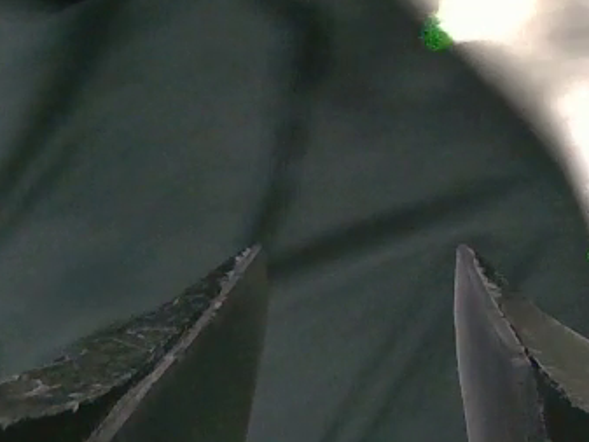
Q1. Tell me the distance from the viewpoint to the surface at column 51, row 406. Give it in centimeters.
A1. About 7.2 cm

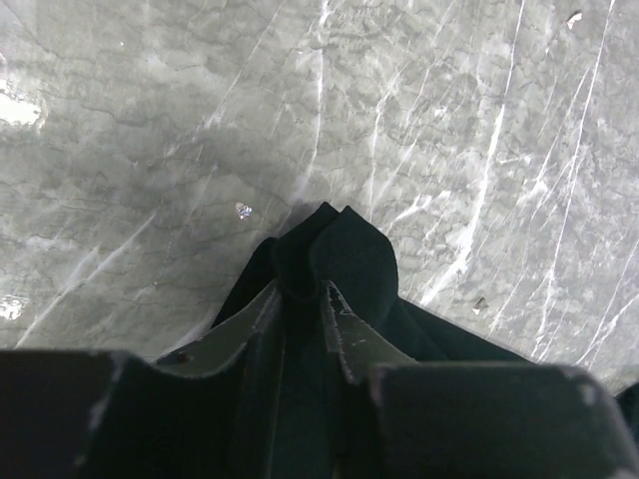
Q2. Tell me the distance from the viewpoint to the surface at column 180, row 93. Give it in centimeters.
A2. About 13.8 cm

